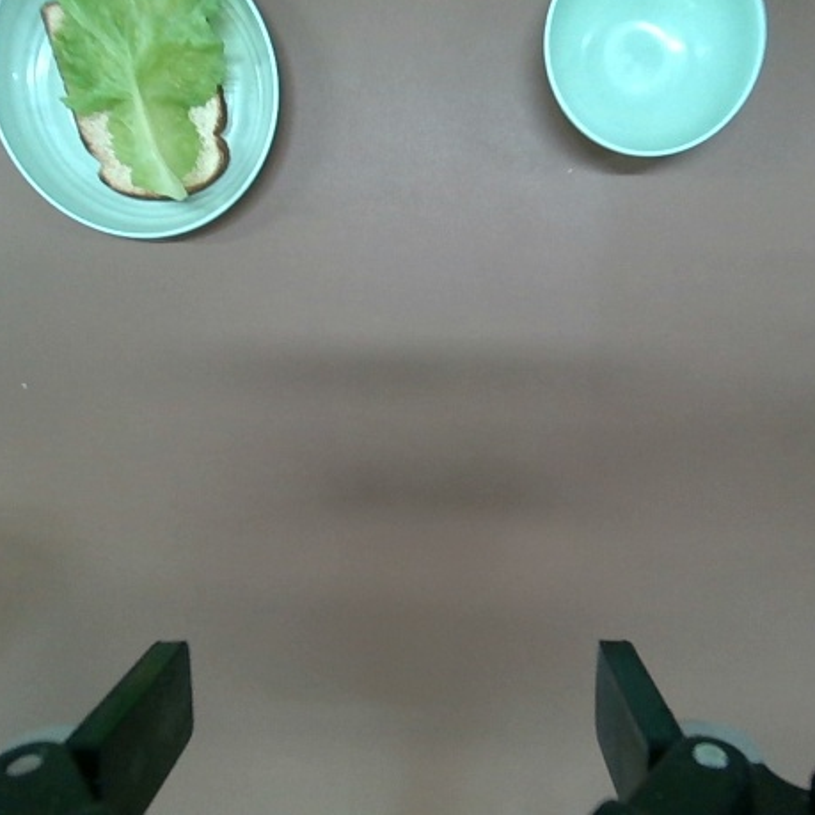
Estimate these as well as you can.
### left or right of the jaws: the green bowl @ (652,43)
The green bowl @ (652,43)? right.

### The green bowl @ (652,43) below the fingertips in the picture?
No.

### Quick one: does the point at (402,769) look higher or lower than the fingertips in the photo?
In the photo, the point at (402,769) appears lower than the fingertips.

